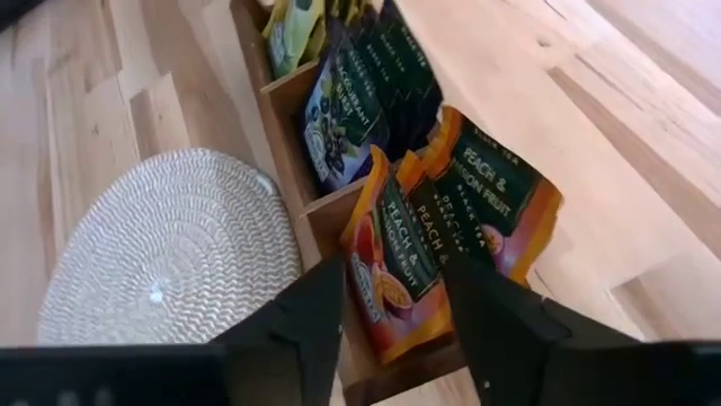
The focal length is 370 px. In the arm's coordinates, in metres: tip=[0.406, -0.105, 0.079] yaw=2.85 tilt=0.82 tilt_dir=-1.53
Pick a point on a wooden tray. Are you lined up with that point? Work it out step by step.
Wooden tray: pixel (374, 382)
Going straight down, the gripper lands at: (417, 280)
Error right in the image: about -0.015 m
Error up in the image: about -0.033 m
Image right, in the arm's axes = (cos(yaw), sin(yaw)) = (cos(2.85), sin(2.85)) = (-0.958, 0.287)
Image up, in the arm's axes = (-sin(yaw), cos(yaw)) = (-0.287, -0.958)
Move = error right * image right + error up * image up = -0.015 * (-0.958, 0.287) + (-0.033) * (-0.287, -0.958) = (0.024, 0.027) m
Target = tip + move = (0.406, -0.105) + (0.024, 0.027) = (0.430, -0.078) m
Distance to move = sqrt(0.024^2 + 0.027^2) = 0.036 m
Lined up (within 0.02 m)? 0.036 >= 0.02, so no
